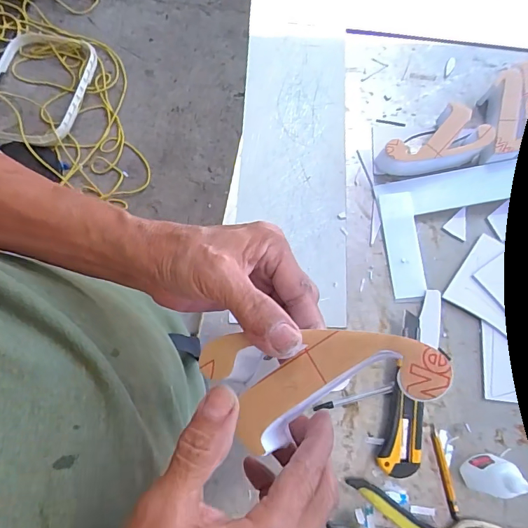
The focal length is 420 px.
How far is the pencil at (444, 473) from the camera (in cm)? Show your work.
Edge pixels: (433, 425), (456, 521)
Physical size parallel to the image plane: about 10.4 cm
Size in pixels = sqrt((456 - 433)^2 + (521 - 425)^2) = 99 px
Distance from the camera = focal length * physical size / size in pixels = 420 * 10.4 / 99 = 44.1 cm
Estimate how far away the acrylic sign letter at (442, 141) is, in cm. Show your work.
Edge pixels: (375, 170), (472, 110)
Physical size parallel to the image plane: about 14.5 cm
Size in pixels = sqrt((472 - 375)^2 + (170 - 110)^2) = 114 px
Distance from the camera = focal length * physical size / size in pixels = 420 * 14.5 / 114 = 53.4 cm
